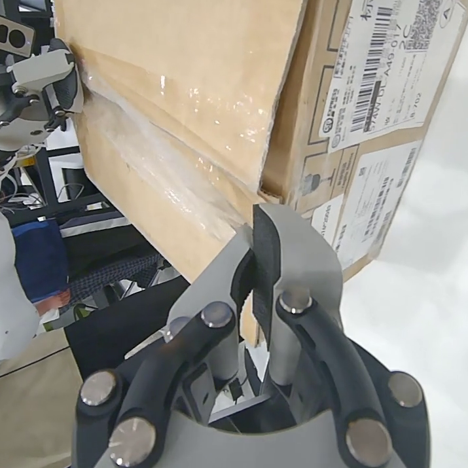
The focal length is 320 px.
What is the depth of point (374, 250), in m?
0.28
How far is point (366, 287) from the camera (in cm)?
32.0
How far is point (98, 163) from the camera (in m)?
0.32
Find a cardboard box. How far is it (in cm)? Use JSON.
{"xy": [279, 18], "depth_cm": 11.0}
